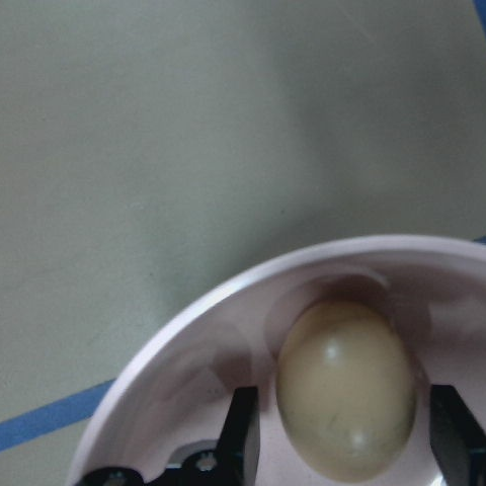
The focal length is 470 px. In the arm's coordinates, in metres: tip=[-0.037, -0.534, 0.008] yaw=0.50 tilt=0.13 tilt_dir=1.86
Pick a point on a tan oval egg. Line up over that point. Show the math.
Tan oval egg: pixel (345, 394)
Spot straight below the gripper: (342, 413)
Error right in the image: about -0.001 m
Error up in the image: about 0.013 m
Image right, in the arm's axes = (cos(yaw), sin(yaw)) = (cos(0.50), sin(0.50)) = (0.878, 0.479)
Image up, in the arm's axes = (-sin(yaw), cos(yaw)) = (-0.479, 0.878)
Move = error right * image right + error up * image up = -0.001 * (0.878, 0.479) + 0.013 * (-0.479, 0.878) = (-0.007, 0.011) m
Goal = tip + move = (-0.037, -0.534) + (-0.007, 0.011) = (-0.044, -0.523) m
Distance to move = sqrt((-0.007)^2 + 0.011^2) = 0.013 m
Already lined up (within 0.02 m)? 0.013 < 0.02, so yes
